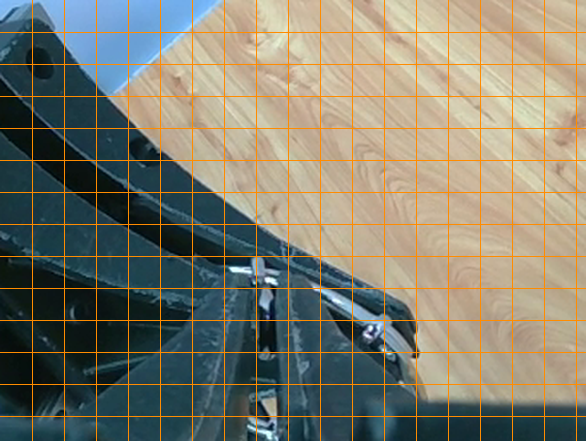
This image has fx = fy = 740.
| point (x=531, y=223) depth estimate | 49.1 cm |
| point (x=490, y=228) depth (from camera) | 50.0 cm |
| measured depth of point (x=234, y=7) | 67.4 cm |
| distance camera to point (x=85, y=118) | 17.1 cm |
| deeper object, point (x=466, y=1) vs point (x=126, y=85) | point (x=126, y=85) |
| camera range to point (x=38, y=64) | 16.9 cm |
